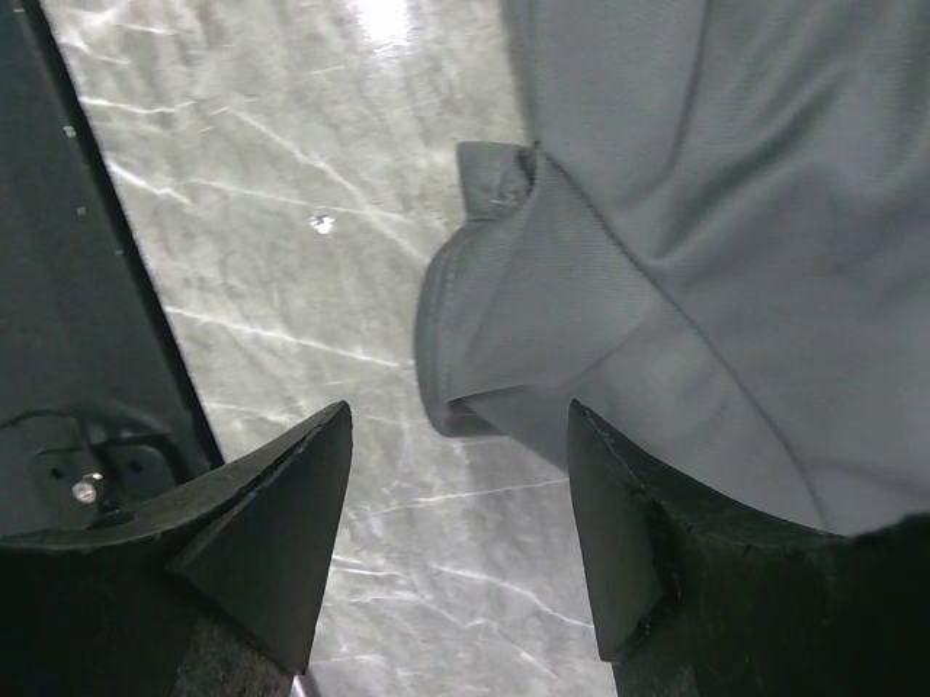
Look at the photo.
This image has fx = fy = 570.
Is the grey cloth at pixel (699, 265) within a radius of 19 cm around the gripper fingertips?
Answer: Yes
